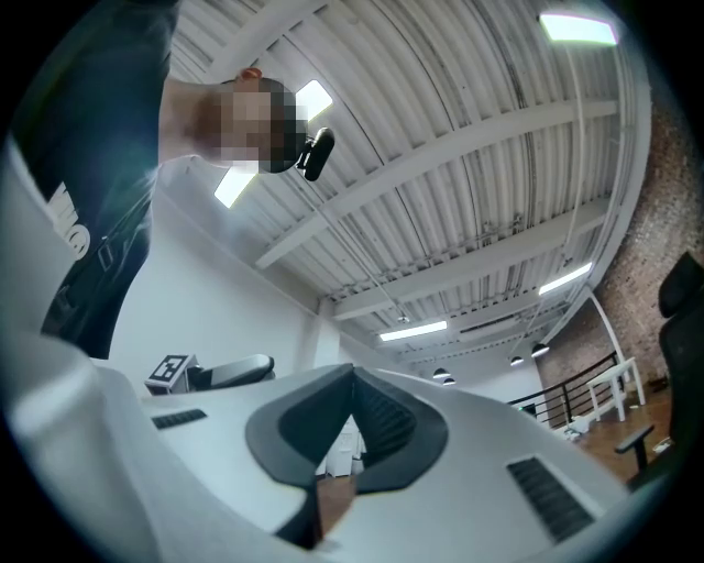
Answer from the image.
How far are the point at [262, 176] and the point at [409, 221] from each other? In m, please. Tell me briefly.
Roughly 1.80 m.
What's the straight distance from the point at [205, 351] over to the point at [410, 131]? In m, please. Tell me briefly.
Looks like 3.12 m.
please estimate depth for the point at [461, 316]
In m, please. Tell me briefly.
It's 3.43 m away.
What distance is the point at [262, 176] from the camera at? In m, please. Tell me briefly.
Estimated at 1.57 m.
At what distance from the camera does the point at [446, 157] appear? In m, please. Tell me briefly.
Around 1.08 m.
